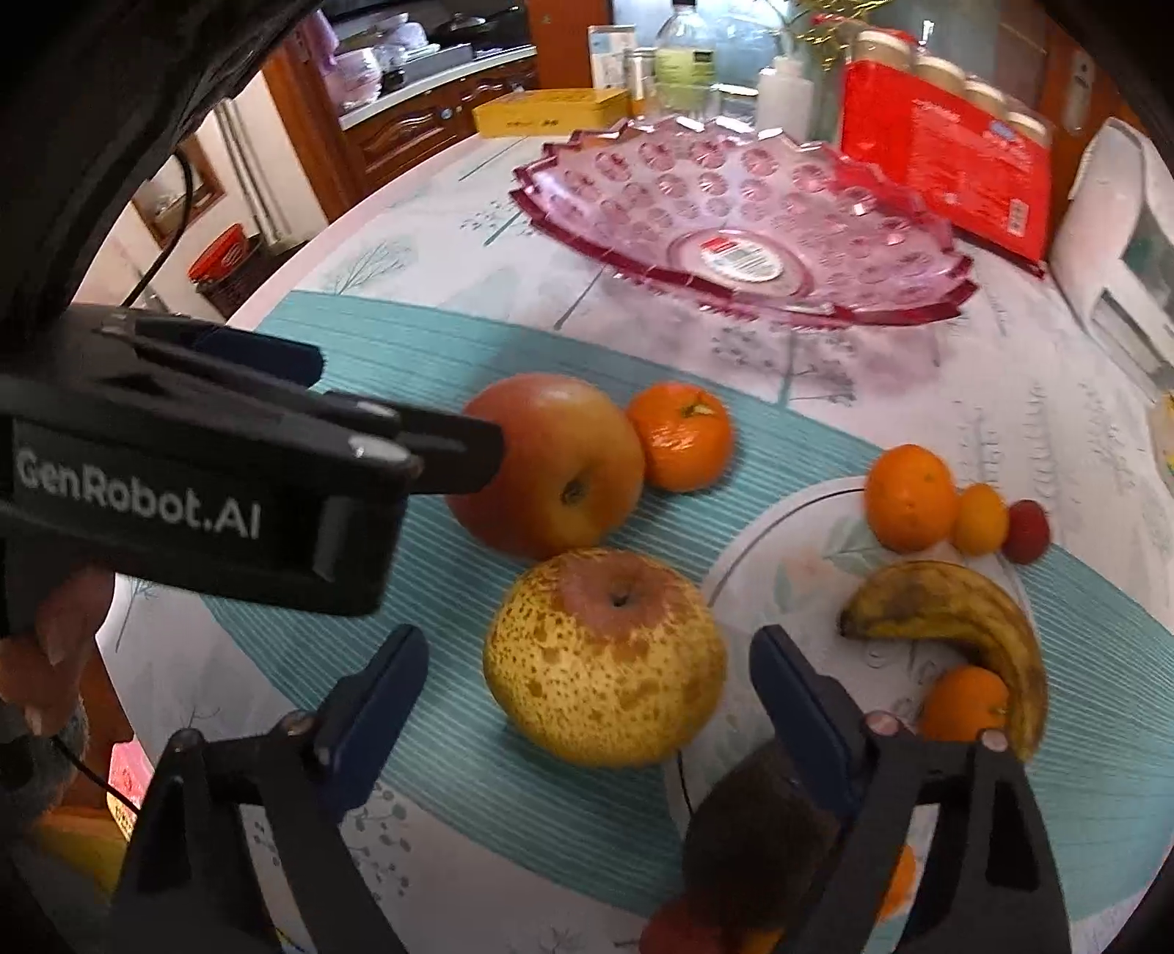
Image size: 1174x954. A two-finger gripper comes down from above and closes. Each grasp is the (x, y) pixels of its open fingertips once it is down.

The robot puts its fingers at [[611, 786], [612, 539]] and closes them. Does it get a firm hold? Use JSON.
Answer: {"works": true}

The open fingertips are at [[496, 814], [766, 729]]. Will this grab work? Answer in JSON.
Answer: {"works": false, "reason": "slips"}

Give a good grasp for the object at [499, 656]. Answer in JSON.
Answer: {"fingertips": [[472, 712], [730, 599]]}

